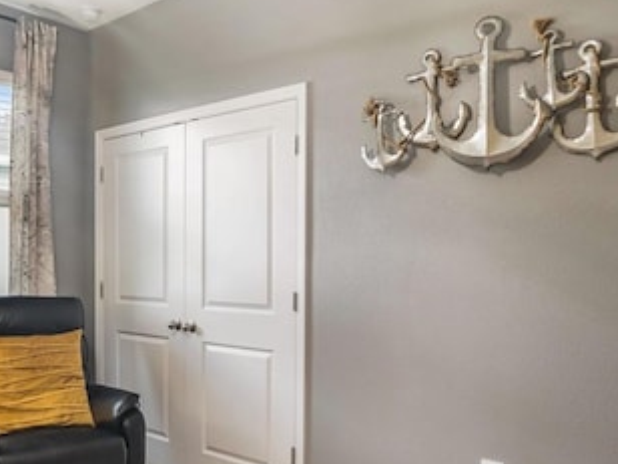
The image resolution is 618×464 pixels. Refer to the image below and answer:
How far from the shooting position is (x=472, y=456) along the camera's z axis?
8.53ft

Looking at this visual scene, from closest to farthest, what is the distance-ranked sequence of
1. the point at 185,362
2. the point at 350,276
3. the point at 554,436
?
the point at 554,436
the point at 350,276
the point at 185,362

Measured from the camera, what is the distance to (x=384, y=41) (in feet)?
9.57

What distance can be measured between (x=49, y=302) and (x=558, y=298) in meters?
2.42

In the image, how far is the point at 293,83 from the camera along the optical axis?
3194 millimetres

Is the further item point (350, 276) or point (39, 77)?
point (39, 77)

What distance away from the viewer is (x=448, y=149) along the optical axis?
2.68m

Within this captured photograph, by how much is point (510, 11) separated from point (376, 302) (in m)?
1.24

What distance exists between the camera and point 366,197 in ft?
9.63

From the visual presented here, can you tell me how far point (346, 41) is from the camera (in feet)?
9.95

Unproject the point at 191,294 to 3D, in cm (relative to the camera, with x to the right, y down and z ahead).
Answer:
(-66, 35, 357)

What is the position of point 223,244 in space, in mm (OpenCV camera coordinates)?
(-461, 66, 3431)

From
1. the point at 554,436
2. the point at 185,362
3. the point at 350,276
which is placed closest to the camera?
the point at 554,436

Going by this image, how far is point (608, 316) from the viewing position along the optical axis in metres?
2.36

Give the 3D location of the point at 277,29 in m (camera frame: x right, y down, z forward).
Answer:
(-0.17, -0.99, 3.28)

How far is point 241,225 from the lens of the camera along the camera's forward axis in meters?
3.36

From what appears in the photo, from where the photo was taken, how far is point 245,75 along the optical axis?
3.40 meters

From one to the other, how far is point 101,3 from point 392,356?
264 cm

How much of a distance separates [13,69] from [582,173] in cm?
310

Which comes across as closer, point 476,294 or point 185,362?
point 476,294

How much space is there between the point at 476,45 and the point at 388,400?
147 cm

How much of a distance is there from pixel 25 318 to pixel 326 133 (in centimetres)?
177

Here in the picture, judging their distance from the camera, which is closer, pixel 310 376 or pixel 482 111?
pixel 482 111
